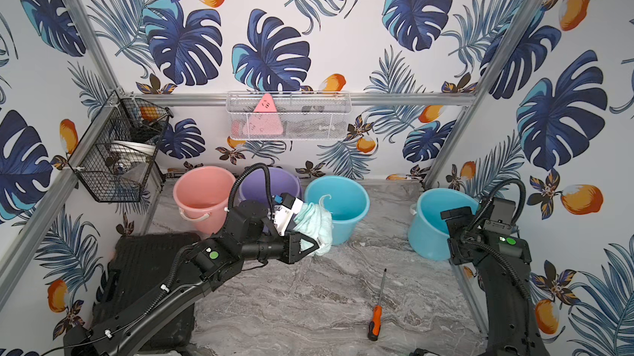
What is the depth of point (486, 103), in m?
0.943
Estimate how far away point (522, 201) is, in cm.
62.3
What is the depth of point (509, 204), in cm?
56.5
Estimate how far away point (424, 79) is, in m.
0.920
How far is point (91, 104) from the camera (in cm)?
84.1
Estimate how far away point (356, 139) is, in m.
1.104
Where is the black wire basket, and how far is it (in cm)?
(115, 161), 85.0 cm
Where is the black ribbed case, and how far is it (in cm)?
(137, 264), 89.6 cm
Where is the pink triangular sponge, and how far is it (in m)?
(264, 120), 0.924 m
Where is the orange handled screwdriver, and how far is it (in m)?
(373, 332), 0.819 m
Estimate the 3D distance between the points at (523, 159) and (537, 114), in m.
0.118
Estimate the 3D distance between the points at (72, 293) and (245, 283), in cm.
48.0
